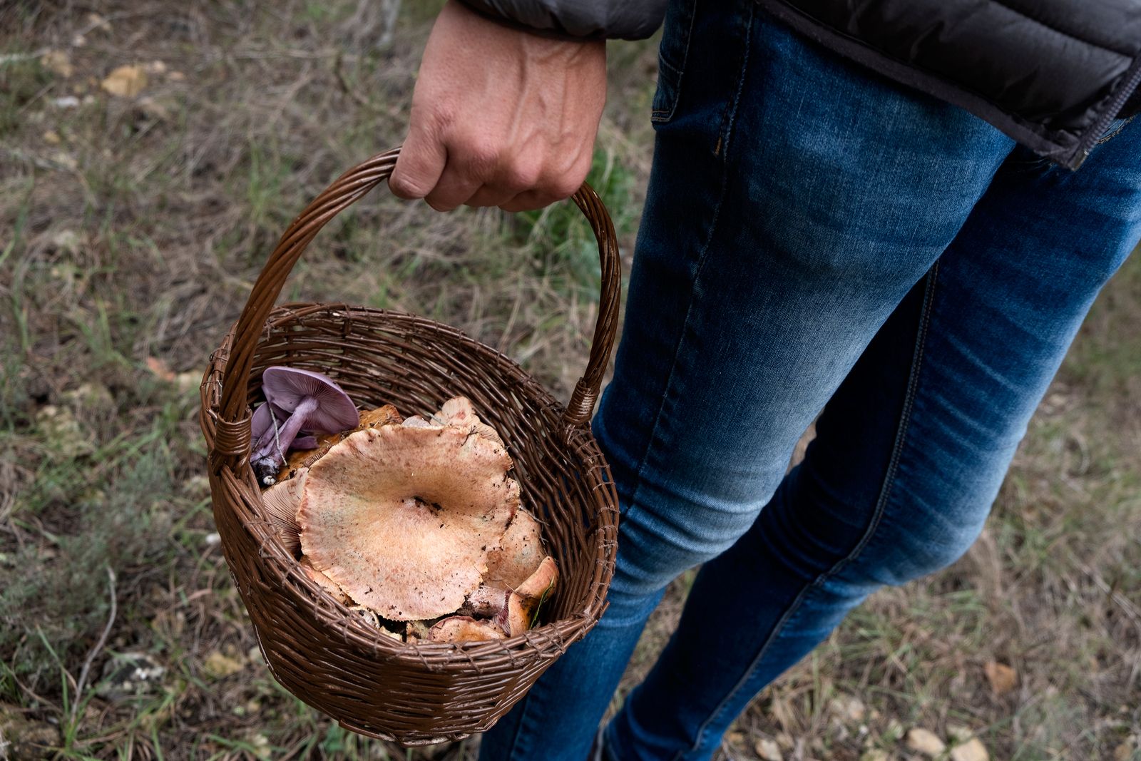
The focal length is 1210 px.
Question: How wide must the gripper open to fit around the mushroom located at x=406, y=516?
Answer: 13.8 centimeters

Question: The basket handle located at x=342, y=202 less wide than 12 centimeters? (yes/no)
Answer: no

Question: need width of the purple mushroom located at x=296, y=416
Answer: 5.9 centimeters

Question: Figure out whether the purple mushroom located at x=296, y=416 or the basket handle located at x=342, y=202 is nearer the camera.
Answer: the basket handle

